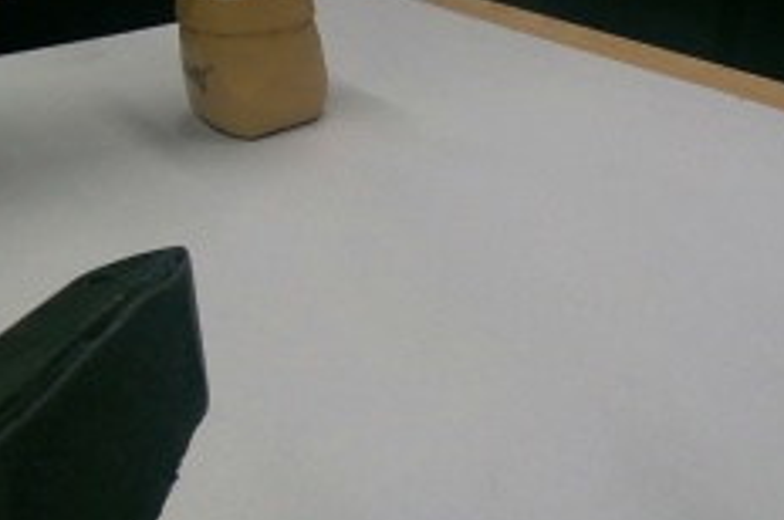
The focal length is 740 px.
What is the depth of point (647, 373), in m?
0.24
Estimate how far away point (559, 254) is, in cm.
30.7
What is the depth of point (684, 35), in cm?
164.6
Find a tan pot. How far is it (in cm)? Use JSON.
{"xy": [251, 52], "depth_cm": 37.7}
